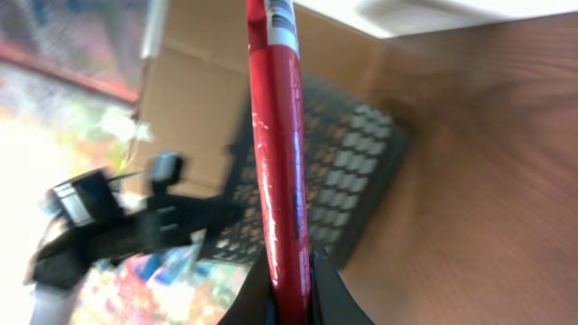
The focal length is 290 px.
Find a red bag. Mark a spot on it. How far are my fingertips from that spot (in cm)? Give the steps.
Where the fingertips would meet: pixel (285, 268), depth ≈ 9.5 cm
Red bag: pixel (274, 45), depth ≈ 6.7 cm
Ahead = object depth - fingertip depth = 6.7 - 9.5 = -2.8 cm
Right of the fingertips ≈ -0.3 cm
Down from the fingertips ≈ -6.1 cm
Distance = √(ahead² + right² + down²) = √((-2.8)² + (-0.3)² + (-6.1)²) = 6.7 cm
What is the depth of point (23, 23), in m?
0.81
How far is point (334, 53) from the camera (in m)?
0.85
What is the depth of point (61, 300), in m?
0.39
